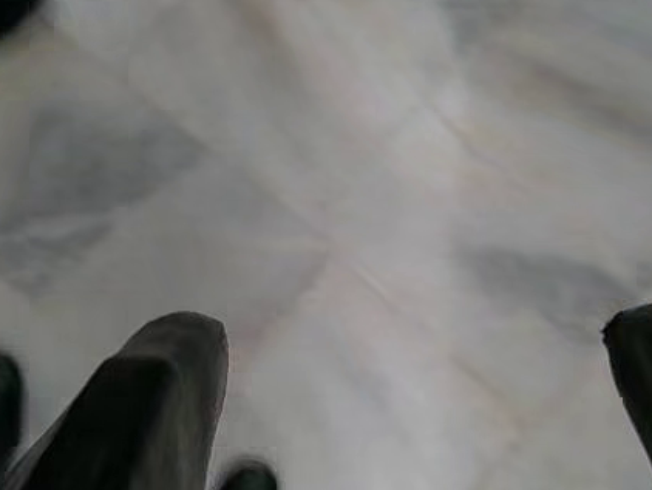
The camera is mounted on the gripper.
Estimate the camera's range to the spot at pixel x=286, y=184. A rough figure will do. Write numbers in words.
Sixty-eight centimetres
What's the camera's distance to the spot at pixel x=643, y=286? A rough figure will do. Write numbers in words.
Sixty-nine centimetres
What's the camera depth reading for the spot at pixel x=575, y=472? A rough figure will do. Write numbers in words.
Sixty-five centimetres
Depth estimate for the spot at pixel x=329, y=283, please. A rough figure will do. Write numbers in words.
Sixty-seven centimetres
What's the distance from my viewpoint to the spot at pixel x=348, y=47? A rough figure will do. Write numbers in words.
Seventy centimetres
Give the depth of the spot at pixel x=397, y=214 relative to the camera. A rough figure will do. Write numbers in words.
Sixty-eight centimetres
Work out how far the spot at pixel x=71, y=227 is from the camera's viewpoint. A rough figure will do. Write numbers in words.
Sixty-eight centimetres
